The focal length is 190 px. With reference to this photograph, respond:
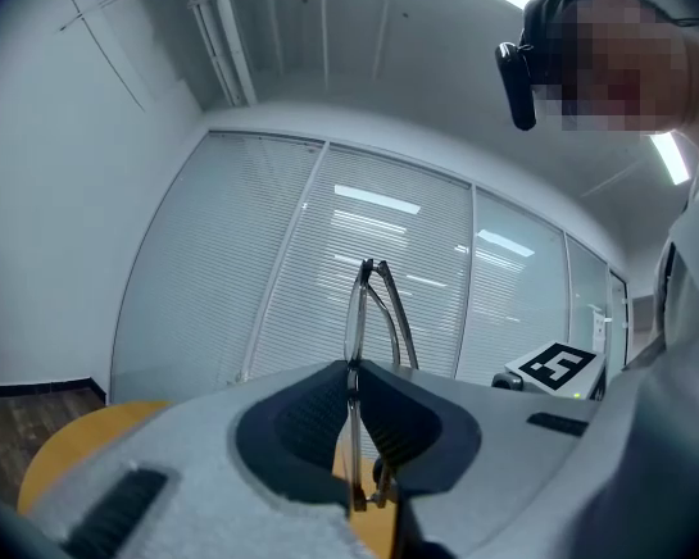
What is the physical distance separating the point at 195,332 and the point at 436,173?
5.974 feet

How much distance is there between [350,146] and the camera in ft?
3.767

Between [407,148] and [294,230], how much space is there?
1.004m

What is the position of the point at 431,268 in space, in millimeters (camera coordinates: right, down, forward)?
(467, -59, 1050)

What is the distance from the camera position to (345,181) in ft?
3.659

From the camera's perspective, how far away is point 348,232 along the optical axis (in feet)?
3.460

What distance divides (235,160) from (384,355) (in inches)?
61.98

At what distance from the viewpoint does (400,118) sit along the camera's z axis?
125.2cm

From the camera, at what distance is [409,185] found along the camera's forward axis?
3.753 ft

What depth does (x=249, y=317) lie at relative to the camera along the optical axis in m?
0.934

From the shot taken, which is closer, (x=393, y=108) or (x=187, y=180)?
(x=187, y=180)

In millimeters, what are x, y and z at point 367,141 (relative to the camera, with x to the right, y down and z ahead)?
(128, -974, 1174)

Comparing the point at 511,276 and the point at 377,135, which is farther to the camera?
the point at 377,135

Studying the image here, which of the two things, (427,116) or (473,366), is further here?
(427,116)

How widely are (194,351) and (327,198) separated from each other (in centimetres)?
117.2

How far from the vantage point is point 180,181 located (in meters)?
1.051

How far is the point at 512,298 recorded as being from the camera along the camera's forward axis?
1047 millimetres
